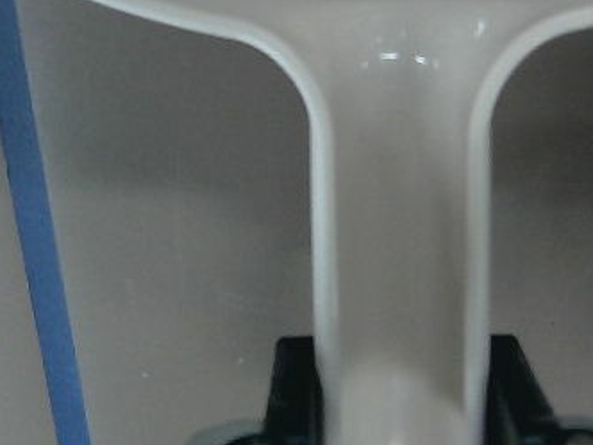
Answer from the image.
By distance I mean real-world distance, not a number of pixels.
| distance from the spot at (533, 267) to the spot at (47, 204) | 13.0 centimeters. |
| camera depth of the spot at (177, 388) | 24.2 centimeters. |
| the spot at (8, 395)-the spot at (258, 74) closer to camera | The spot at (258, 74). |
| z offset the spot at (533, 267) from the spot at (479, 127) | 7.4 centimeters. |
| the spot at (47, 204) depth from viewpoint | 22.5 centimeters. |
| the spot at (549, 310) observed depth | 22.3 centimeters. |
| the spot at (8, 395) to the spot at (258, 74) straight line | 12.0 centimeters. |
